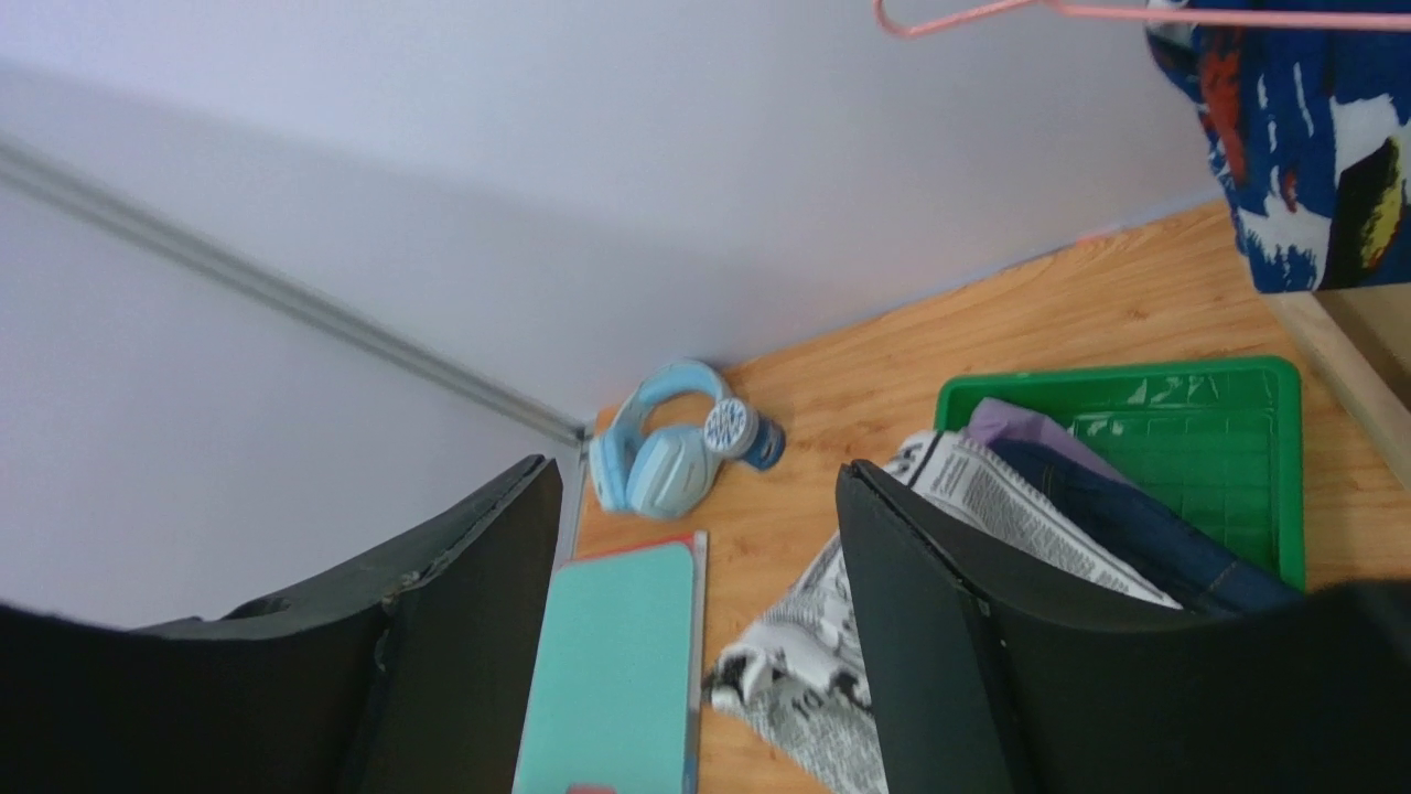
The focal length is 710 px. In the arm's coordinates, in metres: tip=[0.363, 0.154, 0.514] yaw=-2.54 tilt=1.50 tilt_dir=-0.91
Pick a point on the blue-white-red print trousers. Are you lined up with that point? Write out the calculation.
Blue-white-red print trousers: pixel (1283, 150)
Going straight down, the gripper lands at: (1184, 742)
Gap right in the picture ≈ 0.155 m
Gap up in the picture ≈ 0.190 m
Picture right, in the arm's axes = (cos(yaw), sin(yaw)) = (cos(-2.54), sin(-2.54)) = (-0.824, -0.566)
Picture up, in the arm's axes = (-sin(yaw), cos(yaw)) = (0.566, -0.824)
Move = gap right · picture right + gap up · picture up = 0.155 · (-0.824, -0.566) + 0.190 · (0.566, -0.824) = (-0.020, -0.244) m
Goal = tip + move = (0.363, 0.154) + (-0.020, -0.244) = (0.343, -0.090) m
Distance to move = √((-0.020)² + (-0.244)²) = 0.245 m
Lined up (within 0.02 m)? 0.245 ≥ 0.02, so no
